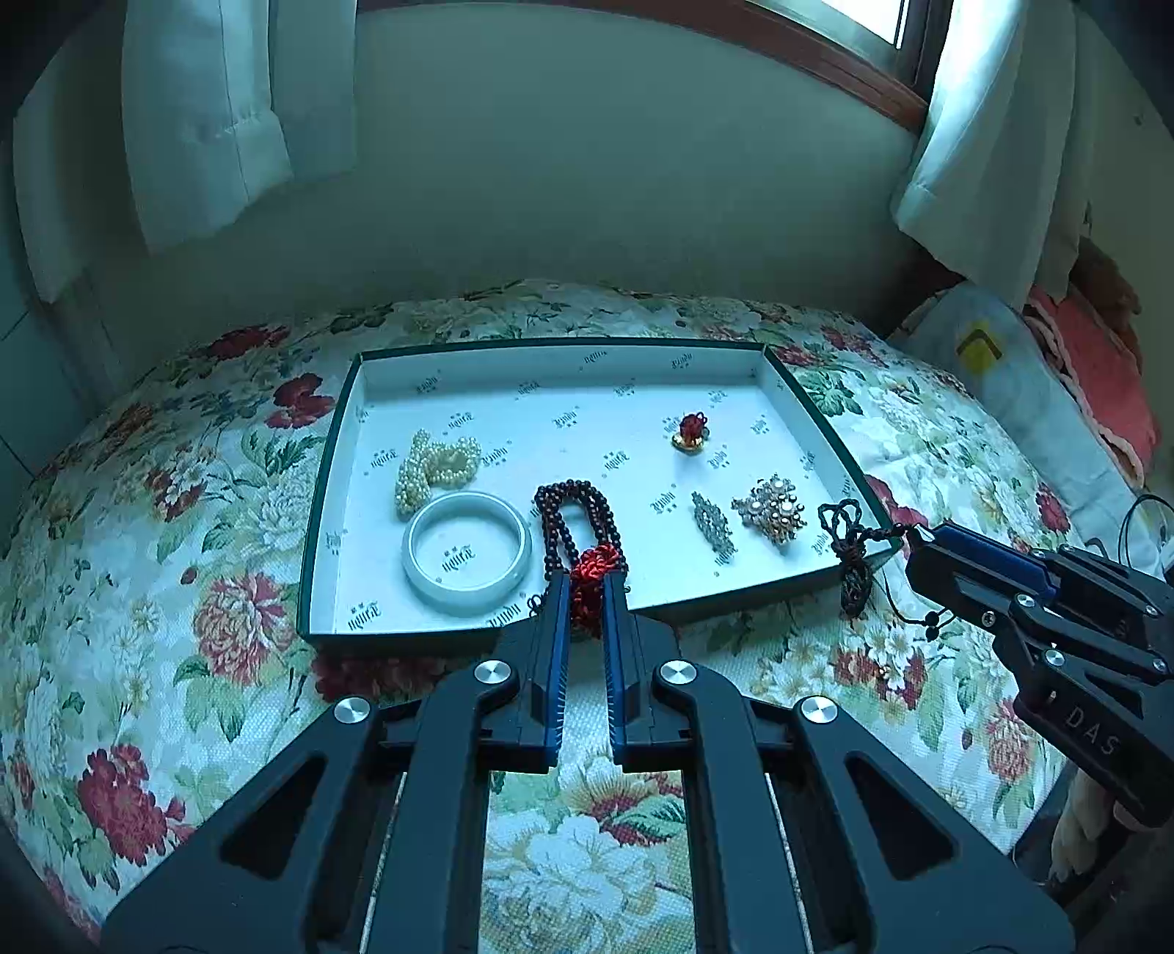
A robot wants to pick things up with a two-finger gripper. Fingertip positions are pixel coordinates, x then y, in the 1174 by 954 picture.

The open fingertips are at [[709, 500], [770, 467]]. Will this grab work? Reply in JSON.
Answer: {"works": false, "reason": "slips"}

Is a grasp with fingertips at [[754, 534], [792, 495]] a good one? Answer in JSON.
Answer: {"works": true}

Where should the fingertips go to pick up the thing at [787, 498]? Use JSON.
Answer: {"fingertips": [[740, 537], [802, 495]]}

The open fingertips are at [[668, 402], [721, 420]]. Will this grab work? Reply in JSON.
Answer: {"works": false, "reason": "misses"}

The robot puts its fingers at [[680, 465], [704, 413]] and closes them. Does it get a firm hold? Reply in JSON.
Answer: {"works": true}

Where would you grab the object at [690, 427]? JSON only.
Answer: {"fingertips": [[659, 426], [715, 445]]}

